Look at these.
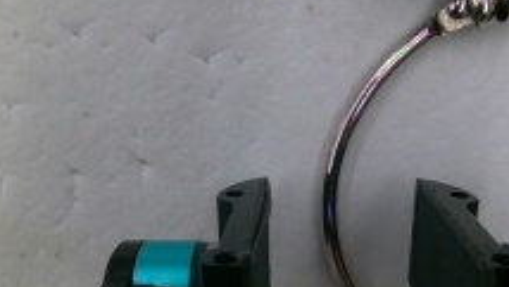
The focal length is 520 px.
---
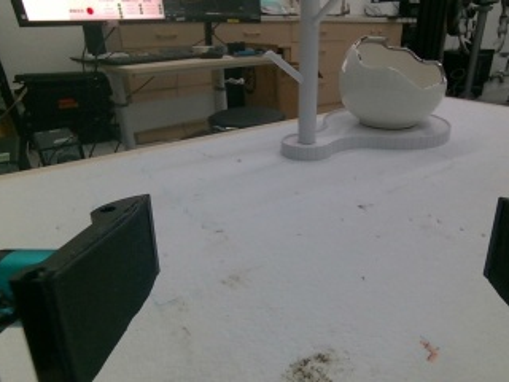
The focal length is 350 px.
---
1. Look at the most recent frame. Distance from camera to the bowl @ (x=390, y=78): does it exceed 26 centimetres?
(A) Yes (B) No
A
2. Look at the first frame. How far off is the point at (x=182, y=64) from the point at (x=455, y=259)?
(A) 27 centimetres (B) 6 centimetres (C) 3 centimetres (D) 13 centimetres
B
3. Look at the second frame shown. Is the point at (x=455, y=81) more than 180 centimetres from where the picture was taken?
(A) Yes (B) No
A
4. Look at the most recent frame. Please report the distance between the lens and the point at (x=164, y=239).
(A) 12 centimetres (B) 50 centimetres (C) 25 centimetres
C
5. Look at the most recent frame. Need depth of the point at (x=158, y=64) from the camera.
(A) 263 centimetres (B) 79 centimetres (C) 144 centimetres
C
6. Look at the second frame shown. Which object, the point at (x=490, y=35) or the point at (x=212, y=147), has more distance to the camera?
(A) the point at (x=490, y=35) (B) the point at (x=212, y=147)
A
